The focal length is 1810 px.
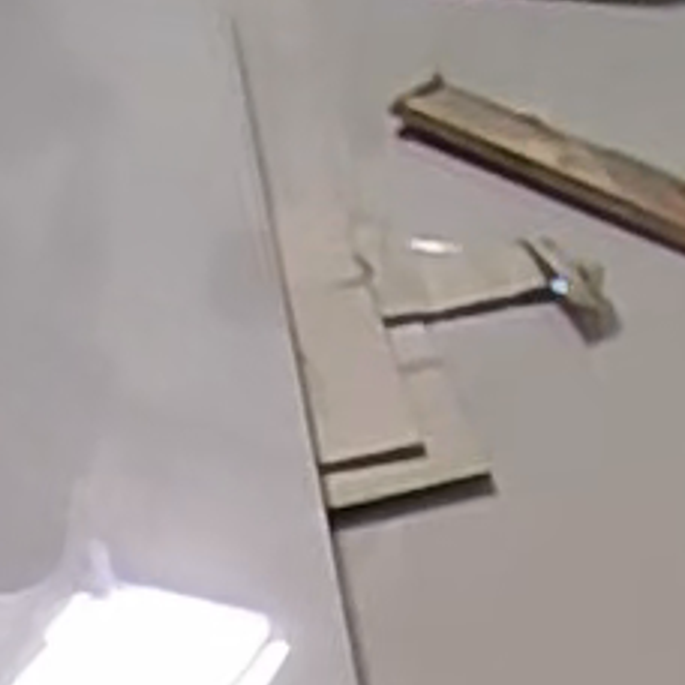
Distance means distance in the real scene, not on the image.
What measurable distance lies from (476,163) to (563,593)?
0.275 m

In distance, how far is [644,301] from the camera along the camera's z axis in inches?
27.53

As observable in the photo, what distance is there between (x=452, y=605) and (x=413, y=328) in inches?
5.98

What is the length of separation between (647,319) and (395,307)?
9.7 centimetres

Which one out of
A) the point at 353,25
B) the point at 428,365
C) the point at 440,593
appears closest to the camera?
the point at 440,593

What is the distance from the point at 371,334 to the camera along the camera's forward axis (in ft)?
2.319

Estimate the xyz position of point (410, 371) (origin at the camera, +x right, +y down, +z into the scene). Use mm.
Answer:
(26, 11, 688)

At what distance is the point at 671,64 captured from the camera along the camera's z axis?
0.901m

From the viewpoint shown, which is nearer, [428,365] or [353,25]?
[428,365]

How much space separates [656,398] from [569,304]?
0.061 m

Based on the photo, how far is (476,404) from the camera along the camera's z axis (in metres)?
0.666

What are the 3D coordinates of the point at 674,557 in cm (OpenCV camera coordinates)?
(10.8, 6.9, 58.1)

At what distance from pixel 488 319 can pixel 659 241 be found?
8.4 centimetres

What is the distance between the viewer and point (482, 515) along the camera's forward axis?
0.614 meters

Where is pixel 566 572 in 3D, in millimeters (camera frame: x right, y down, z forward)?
(73, 75, 585)

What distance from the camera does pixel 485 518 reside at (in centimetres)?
61.3

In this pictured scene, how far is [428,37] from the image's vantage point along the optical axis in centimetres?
94.3

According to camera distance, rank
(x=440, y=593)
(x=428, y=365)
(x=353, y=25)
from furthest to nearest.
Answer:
(x=353, y=25), (x=428, y=365), (x=440, y=593)

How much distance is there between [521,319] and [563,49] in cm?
25.9

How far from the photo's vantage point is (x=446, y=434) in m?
0.634

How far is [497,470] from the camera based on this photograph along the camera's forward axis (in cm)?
62.3
